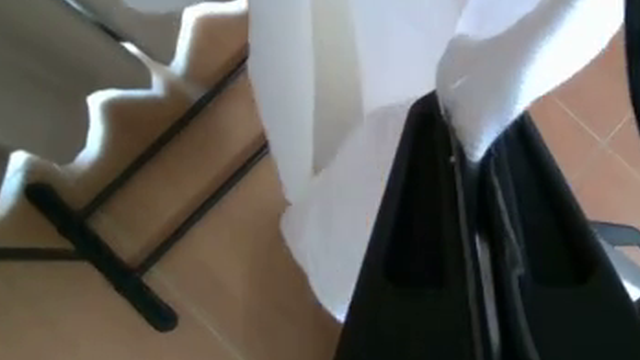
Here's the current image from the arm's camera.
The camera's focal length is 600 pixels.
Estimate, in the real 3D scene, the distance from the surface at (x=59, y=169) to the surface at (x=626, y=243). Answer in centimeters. Approx. 112.3 cm.
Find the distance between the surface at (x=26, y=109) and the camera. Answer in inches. Approx. 43.5 in.
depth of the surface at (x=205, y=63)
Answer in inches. Approx. 52.8 in.
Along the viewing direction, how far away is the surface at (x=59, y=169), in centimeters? Approx. 134.0 cm.
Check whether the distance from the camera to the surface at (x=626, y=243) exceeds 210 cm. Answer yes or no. No.
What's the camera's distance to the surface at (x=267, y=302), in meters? Approx. 1.261 m.
